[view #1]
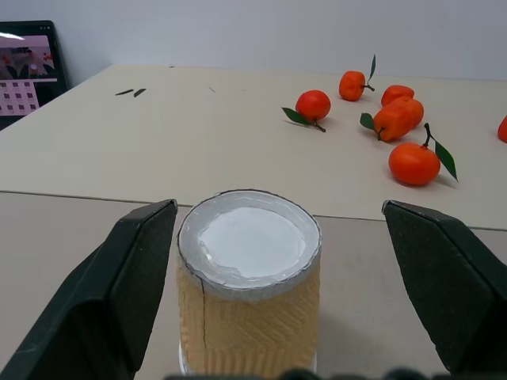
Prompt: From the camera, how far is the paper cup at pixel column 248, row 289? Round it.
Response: Approximately 4 inches.

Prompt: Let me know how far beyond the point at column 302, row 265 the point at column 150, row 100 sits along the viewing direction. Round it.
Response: Depth difference is 14 inches.

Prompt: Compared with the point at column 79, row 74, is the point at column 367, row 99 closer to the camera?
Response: Yes

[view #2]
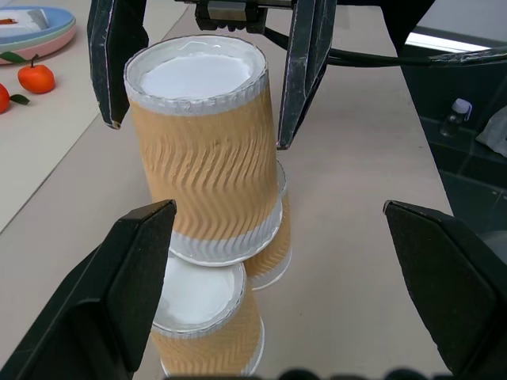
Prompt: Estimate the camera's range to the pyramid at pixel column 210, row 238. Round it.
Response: Depth: 6 inches.

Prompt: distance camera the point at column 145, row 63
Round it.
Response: It's about 5 inches away.

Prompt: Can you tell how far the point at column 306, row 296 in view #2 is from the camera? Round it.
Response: Estimated at 9 inches.

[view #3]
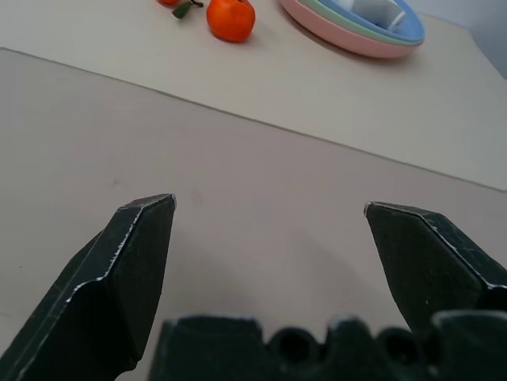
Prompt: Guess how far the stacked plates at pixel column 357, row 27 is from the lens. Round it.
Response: The depth is 12 inches.

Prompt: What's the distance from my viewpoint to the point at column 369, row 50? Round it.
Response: It's roughly 13 inches from the lens.

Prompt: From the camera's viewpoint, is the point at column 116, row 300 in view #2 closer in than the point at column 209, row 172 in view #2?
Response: Yes

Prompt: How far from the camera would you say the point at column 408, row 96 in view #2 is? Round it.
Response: The point at column 408, row 96 in view #2 sits about 16 inches away.

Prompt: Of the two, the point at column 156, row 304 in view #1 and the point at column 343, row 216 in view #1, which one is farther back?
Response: The point at column 343, row 216 in view #1 lies farther out.

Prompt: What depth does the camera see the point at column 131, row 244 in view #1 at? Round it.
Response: It's about 3 inches away.

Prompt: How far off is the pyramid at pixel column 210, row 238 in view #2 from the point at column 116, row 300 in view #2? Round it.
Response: I'd say 3 inches.

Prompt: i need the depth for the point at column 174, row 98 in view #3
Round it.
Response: Maybe 9 inches.

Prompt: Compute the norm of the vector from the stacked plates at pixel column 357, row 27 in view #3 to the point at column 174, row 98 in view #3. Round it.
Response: ~8 inches

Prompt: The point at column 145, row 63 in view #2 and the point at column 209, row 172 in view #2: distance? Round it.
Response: Approximately 2 inches.

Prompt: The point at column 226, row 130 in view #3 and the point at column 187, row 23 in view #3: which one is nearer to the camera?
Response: The point at column 226, row 130 in view #3 is nearer the lens.

